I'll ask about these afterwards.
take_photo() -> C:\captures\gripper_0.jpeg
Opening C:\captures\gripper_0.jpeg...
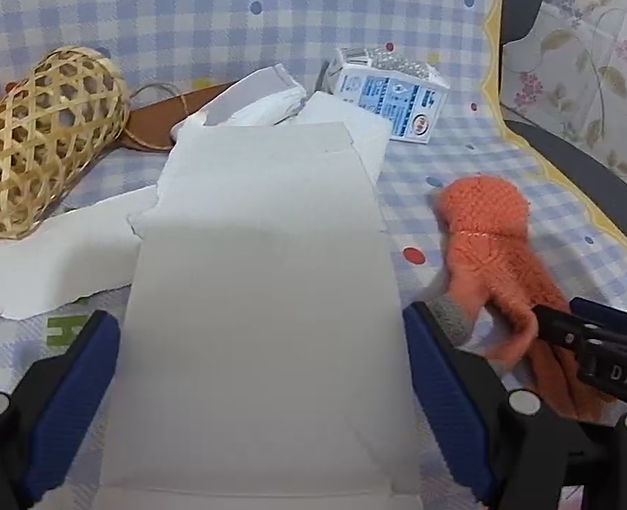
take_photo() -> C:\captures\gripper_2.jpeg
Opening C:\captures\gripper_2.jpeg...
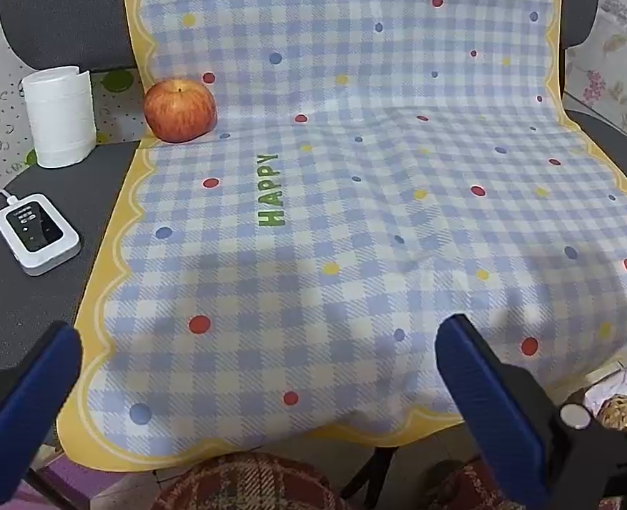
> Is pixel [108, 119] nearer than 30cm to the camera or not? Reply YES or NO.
NO.
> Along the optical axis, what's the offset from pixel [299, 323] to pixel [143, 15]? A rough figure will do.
11cm.
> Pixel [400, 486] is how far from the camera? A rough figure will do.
64cm.
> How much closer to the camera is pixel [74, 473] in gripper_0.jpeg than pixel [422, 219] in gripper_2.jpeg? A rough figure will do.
23cm.
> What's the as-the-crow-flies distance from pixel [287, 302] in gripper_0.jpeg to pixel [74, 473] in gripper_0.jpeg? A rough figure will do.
12cm.
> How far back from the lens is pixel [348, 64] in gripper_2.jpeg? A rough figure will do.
50cm.
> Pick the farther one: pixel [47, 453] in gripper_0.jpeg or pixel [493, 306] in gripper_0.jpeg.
Pixel [493, 306] in gripper_0.jpeg.
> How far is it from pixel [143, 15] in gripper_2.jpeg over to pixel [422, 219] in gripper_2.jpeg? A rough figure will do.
37cm.
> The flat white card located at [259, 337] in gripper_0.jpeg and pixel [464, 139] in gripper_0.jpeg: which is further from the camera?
Pixel [464, 139] in gripper_0.jpeg.
